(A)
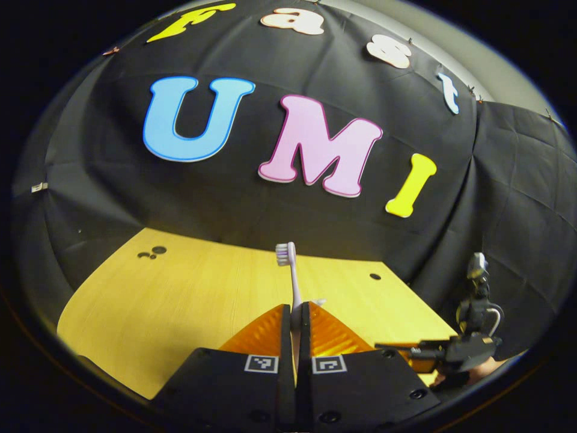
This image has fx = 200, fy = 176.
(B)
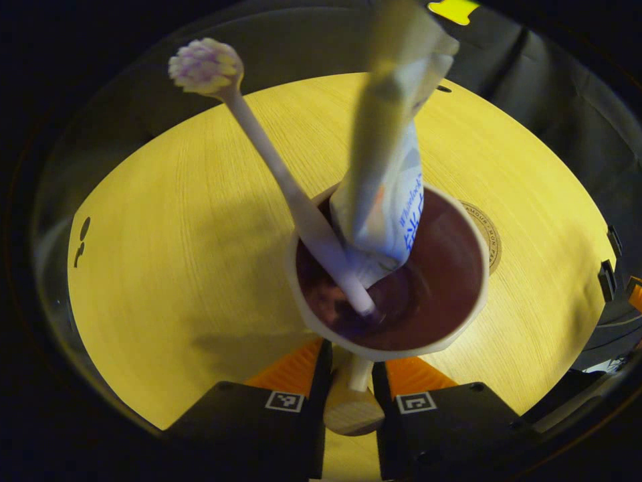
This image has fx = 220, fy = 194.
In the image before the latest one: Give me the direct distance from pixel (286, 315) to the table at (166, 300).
Pixel (286, 315) and the table at (166, 300) sit about 0.413 metres from each other.
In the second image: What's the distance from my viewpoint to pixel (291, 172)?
The camera sees pixel (291, 172) at a depth of 0.207 metres.
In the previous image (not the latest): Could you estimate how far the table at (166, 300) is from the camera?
The depth of the table at (166, 300) is 0.356 metres.
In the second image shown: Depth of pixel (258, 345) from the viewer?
The z-distance from the camera to pixel (258, 345) is 0.146 metres.
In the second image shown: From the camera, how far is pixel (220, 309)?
Pixel (220, 309) has a depth from the camera of 0.157 metres.
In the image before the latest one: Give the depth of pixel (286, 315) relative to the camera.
Pixel (286, 315) appears at a camera distance of 0.115 metres.
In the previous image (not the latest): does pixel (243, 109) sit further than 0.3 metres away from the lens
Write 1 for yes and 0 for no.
1
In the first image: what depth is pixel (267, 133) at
From where the picture was taken, pixel (267, 133) is about 0.495 metres away.
